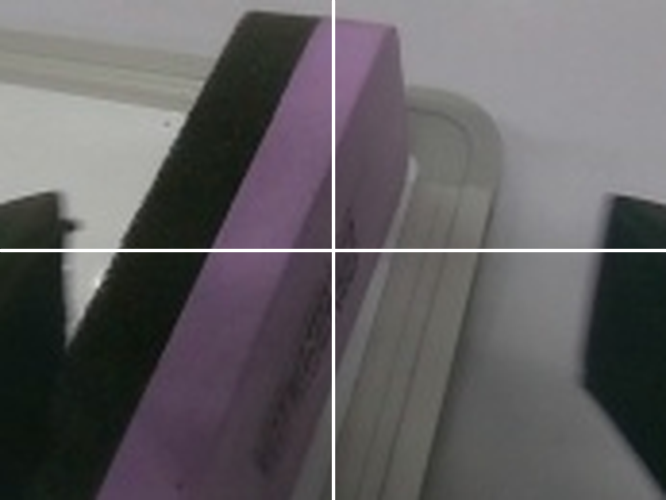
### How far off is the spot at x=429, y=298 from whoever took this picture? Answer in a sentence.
Looking through the camera, the spot at x=429, y=298 is about 174 mm away.

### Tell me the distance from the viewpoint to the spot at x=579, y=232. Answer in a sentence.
From the viewpoint of this photo, the spot at x=579, y=232 is 188 mm away.

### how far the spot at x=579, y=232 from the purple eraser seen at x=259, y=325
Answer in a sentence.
Between the spot at x=579, y=232 and the purple eraser seen at x=259, y=325, the distance is 93 mm.

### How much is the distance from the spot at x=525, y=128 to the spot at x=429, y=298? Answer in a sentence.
Between the spot at x=525, y=128 and the spot at x=429, y=298, the distance is 54 mm.

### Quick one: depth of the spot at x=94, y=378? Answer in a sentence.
The spot at x=94, y=378 appears at a camera distance of 101 mm.

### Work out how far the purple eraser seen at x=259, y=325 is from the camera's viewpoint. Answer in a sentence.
The purple eraser seen at x=259, y=325 lies at roughly 121 mm from the camera.

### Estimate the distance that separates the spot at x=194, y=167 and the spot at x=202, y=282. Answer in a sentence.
Measured in 3D, the distance from the spot at x=194, y=167 to the spot at x=202, y=282 is 21 mm.

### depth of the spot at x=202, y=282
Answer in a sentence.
From where the picture was taken, the spot at x=202, y=282 is about 124 mm away.

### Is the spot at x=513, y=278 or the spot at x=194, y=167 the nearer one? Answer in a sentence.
Of the spot at x=513, y=278 and the spot at x=194, y=167, the camera is closer to the spot at x=194, y=167.

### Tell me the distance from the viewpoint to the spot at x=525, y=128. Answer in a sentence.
The camera is separated from the spot at x=525, y=128 by 203 mm.

